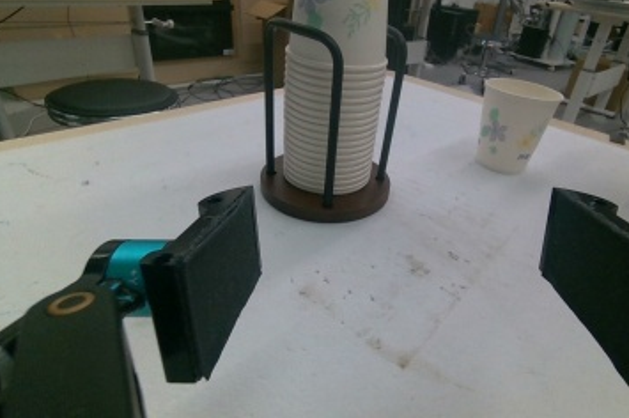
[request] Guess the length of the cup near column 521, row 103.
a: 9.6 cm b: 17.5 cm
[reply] a
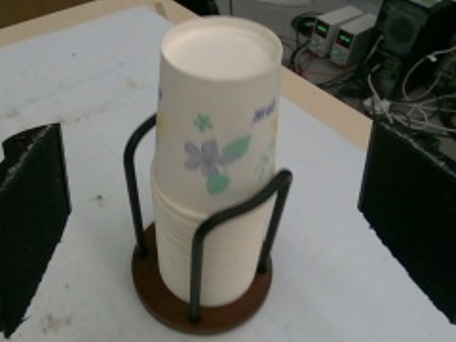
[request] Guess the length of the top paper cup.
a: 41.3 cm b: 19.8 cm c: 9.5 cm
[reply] c
